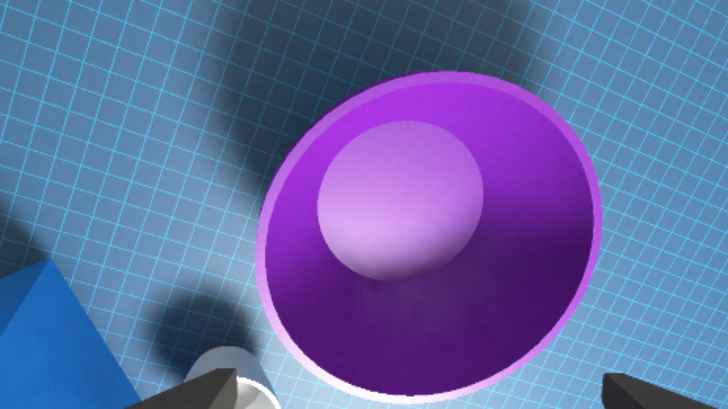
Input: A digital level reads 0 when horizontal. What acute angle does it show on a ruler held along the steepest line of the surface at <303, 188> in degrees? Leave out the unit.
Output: 53
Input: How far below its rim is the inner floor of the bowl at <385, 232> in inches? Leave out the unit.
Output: 2.0
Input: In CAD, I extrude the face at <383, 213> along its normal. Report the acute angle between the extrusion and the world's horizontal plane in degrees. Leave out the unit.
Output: 90
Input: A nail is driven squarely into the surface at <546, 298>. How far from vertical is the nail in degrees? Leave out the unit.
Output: 78
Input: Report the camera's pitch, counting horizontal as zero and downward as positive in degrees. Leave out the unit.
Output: 68
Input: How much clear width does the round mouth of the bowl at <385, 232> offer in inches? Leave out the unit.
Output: 4.7
